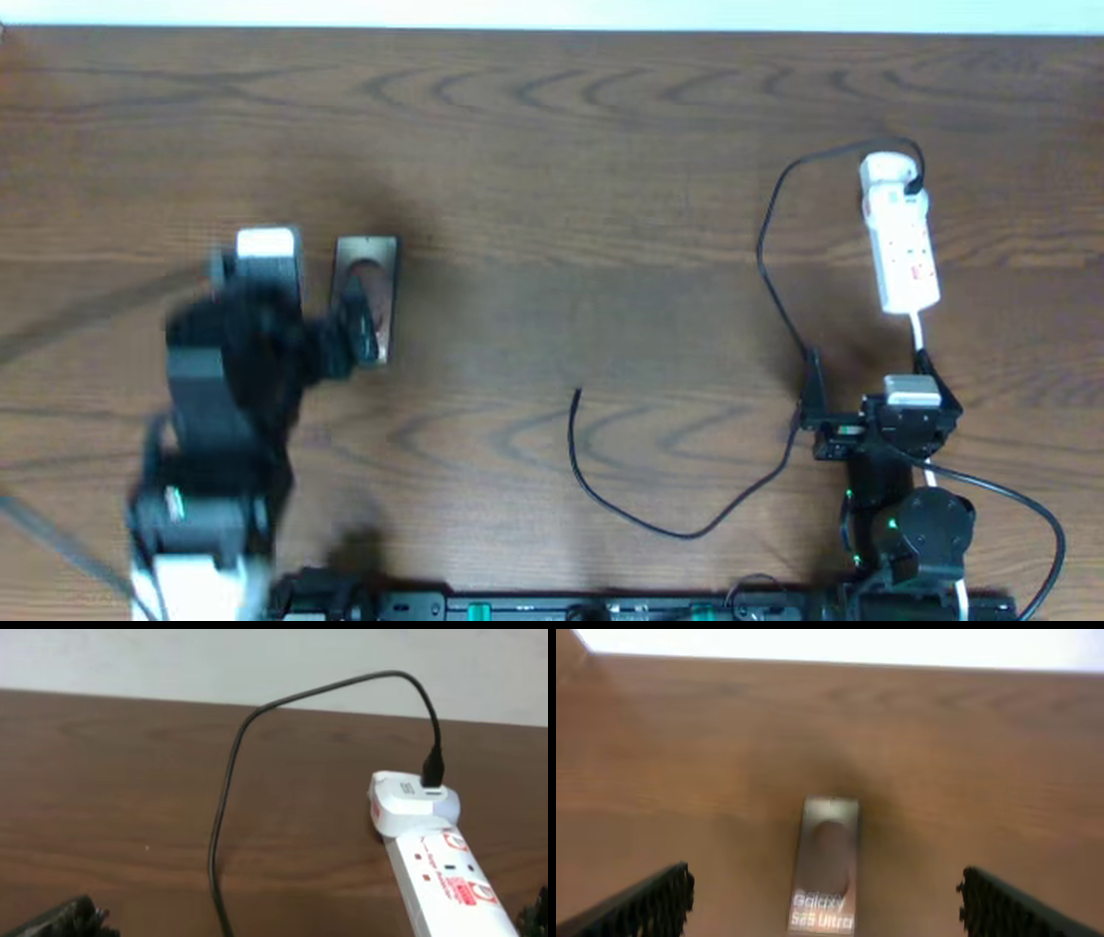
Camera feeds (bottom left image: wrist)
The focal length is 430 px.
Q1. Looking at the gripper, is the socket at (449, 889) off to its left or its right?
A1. right

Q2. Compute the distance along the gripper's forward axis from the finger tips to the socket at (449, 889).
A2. 17.2 centimeters

